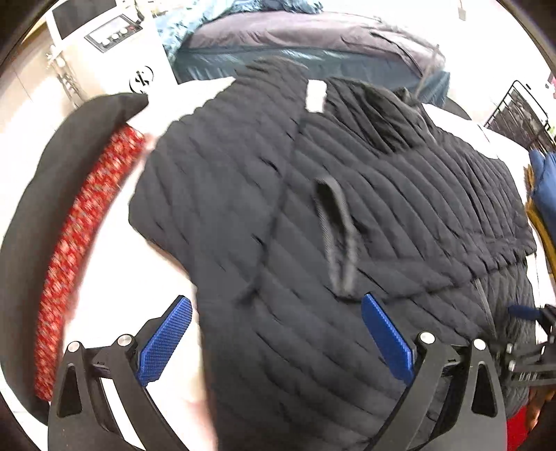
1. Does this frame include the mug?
No.
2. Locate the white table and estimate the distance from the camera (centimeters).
<115, 278>, 19 cm
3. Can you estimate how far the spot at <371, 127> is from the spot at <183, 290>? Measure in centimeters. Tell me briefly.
That's roughly 30 cm.
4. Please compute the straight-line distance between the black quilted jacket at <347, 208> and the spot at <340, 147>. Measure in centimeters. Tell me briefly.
Around 9 cm.
